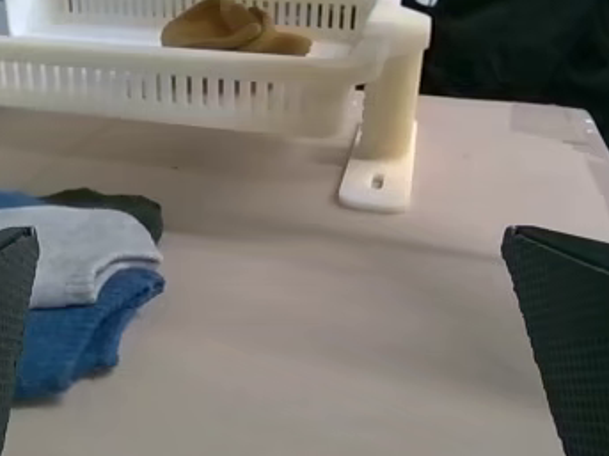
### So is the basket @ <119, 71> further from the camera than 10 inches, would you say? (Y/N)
Y

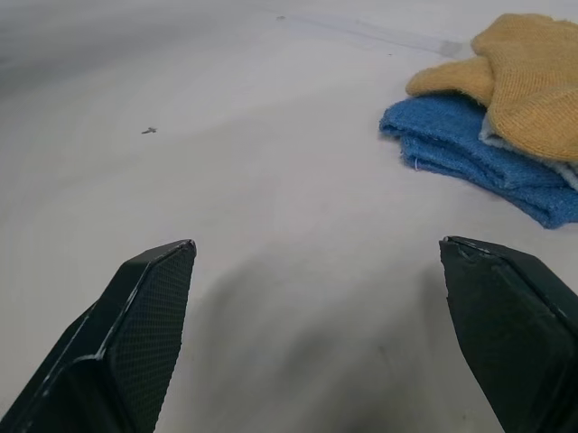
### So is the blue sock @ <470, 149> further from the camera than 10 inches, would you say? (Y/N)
N

